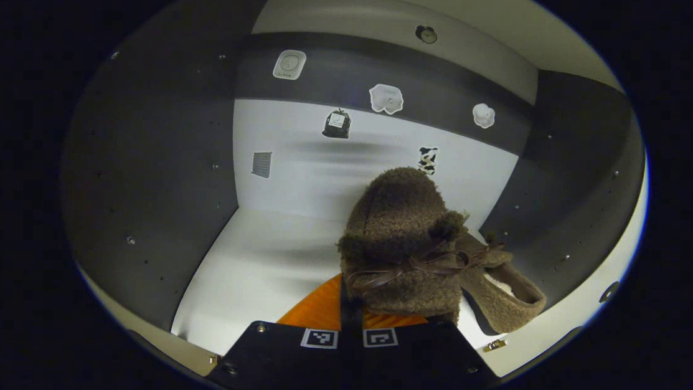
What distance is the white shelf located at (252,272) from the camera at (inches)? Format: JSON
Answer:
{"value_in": 8.4}
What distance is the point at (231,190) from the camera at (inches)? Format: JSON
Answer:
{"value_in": 10.6}
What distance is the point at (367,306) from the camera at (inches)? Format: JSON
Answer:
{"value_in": 3.8}
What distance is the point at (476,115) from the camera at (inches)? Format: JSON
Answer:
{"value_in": 9.0}
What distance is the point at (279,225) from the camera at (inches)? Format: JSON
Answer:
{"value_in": 11.7}
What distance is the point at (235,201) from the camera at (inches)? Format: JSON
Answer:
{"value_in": 11.4}
